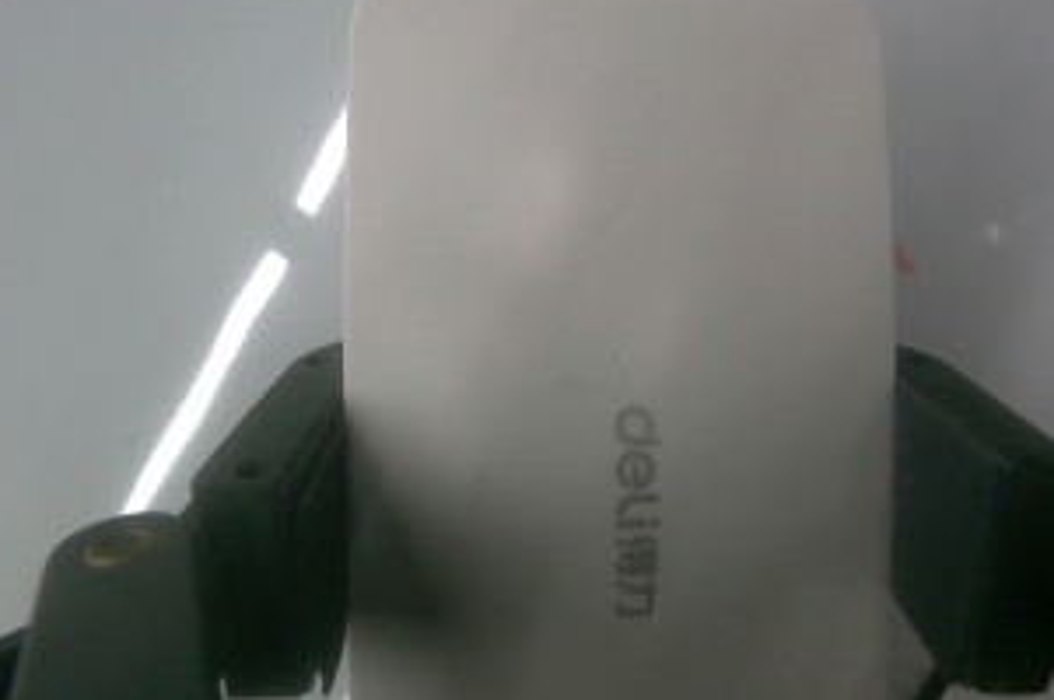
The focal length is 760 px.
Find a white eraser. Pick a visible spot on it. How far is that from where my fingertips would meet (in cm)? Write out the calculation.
Where the fingertips would meet: pixel (600, 393), depth ≈ 11.4 cm
White eraser: pixel (618, 327), depth ≈ 7.9 cm
Forward = object depth - fingertip depth = 7.9 - 11.4 = -3.5 cm
Right of the fingertips ≈ -0.1 cm
Down from the fingertips ≈ -0.9 cm
Straight-line distance = sqrt(forward^2 + right^2 + down^2) = sqrt((-3.5)^2 + (-0.1)^2 + (-0.9)^2) = 3.6 cm
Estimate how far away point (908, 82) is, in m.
0.115
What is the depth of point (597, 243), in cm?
7.9
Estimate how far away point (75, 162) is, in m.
0.162
